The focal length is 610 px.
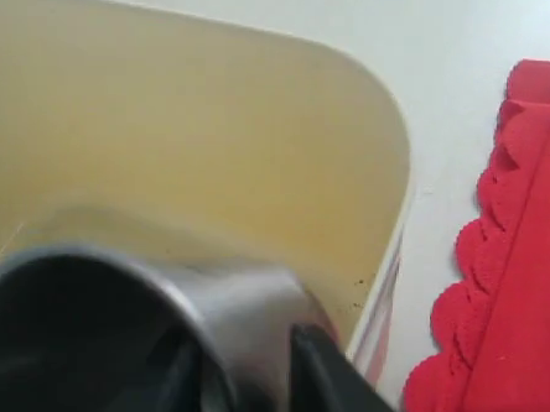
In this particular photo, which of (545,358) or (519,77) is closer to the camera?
(545,358)

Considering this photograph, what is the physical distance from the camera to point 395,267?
16.9 centimetres

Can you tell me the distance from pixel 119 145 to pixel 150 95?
2.03 inches

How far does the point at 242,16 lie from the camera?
0.433m

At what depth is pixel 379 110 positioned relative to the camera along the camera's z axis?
0.627 feet

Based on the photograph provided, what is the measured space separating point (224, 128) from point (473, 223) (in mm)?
138

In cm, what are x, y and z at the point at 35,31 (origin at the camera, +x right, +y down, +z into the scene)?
(-10.4, -7.6, 26.2)

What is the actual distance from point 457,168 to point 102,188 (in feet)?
0.646

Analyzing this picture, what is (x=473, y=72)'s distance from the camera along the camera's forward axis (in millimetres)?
369

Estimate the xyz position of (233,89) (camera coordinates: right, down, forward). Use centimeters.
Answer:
(-1.6, -4.5, 23.5)

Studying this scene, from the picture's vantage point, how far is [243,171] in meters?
0.276

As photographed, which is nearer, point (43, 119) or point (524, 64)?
point (43, 119)

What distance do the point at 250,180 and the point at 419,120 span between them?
12.7cm

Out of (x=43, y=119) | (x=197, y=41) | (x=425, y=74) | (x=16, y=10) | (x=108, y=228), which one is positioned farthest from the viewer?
(x=425, y=74)

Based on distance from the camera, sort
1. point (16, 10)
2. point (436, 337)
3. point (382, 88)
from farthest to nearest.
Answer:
1. point (436, 337)
2. point (16, 10)
3. point (382, 88)

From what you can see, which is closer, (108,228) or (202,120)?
(202,120)

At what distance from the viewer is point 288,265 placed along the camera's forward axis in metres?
0.307

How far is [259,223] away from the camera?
0.304 meters

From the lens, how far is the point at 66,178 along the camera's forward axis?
0.343 metres

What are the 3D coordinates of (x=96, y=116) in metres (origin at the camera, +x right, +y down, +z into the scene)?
(-0.087, -0.044, 0.294)

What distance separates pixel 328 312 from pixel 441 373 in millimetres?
56

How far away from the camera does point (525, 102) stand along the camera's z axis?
0.346m

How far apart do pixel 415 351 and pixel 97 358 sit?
174 millimetres
